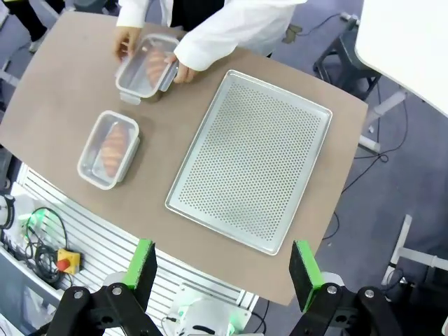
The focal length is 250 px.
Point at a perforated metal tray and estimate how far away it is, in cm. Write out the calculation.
Pixel: (252, 162)
Opposite edges: (218, 232), (283, 89)
Size in the image = √((283 − 218)² + (232 − 89)²) = 157 px
Actual size ≈ 40.9 cm
Distance from the camera = focal length × actual size ÷ size in the image = 250 × 40.9 ÷ 157 = 65.1 cm
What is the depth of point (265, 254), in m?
0.609
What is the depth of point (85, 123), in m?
0.681
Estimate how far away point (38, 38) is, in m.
1.583
